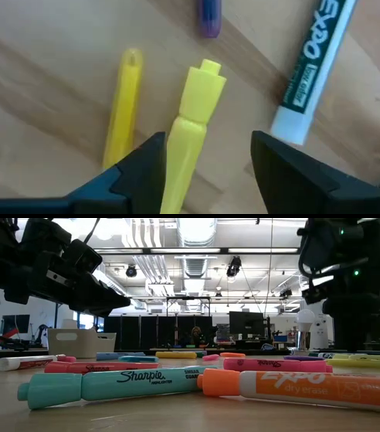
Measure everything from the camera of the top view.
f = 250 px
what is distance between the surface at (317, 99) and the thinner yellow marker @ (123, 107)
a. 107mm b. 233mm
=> a
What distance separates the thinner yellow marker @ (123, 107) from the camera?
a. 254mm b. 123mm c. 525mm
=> b
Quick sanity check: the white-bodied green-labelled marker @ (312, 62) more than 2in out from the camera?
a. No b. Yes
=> b
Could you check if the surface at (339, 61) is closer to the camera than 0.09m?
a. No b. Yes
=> a
